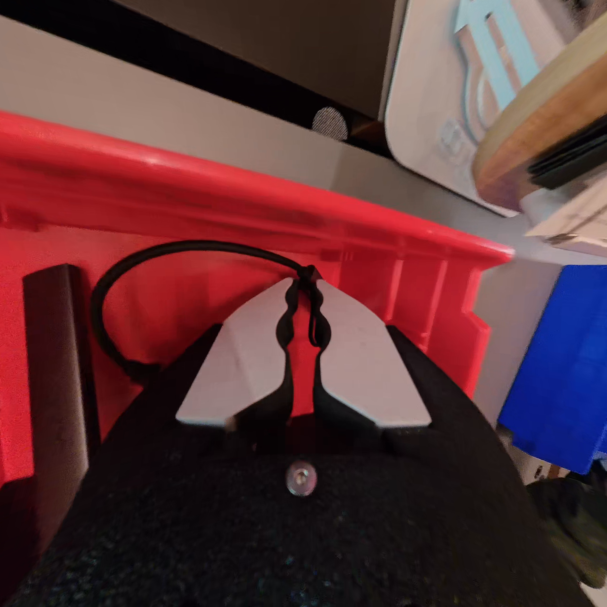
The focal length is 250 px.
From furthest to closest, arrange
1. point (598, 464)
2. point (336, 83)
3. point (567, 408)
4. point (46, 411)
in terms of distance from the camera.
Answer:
point (598, 464) > point (567, 408) > point (336, 83) > point (46, 411)

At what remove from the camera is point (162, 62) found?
130mm

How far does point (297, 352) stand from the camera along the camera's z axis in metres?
0.191

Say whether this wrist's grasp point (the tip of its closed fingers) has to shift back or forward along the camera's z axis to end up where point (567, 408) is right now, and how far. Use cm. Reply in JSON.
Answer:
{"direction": "forward", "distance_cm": 19.7}

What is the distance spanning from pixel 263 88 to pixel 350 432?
182 millimetres

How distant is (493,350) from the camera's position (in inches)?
13.69

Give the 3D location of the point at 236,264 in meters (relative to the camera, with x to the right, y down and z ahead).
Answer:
(-0.041, -0.024, 0.154)

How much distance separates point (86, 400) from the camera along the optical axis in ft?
0.330

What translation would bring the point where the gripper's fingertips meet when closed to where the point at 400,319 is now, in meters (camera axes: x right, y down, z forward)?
(0.056, 0.020, 0.002)

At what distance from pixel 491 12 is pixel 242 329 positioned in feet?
0.802

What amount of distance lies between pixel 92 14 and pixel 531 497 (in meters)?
0.811

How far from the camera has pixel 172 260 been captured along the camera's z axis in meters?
0.137

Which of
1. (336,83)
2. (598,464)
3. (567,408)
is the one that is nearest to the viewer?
(336,83)

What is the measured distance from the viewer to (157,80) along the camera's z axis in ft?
0.395

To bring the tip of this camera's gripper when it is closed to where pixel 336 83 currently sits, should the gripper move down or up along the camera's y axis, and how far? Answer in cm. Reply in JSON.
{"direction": "up", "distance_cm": 12.8}

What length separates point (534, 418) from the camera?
36.6 cm

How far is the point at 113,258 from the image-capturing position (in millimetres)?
124

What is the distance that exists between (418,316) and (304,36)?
17.1 centimetres

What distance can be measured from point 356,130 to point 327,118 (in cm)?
2.7

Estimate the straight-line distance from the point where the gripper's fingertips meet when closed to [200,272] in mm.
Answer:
59

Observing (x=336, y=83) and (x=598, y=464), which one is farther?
(x=598, y=464)

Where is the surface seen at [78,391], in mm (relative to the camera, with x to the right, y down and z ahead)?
(-87, 34, 98)

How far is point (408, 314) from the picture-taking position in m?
0.140

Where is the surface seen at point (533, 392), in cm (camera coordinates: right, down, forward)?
(34.0, 13.2, 37.7)

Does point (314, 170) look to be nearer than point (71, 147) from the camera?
No

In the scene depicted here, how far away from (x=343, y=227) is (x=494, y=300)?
1.078 feet

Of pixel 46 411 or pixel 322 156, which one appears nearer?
pixel 46 411
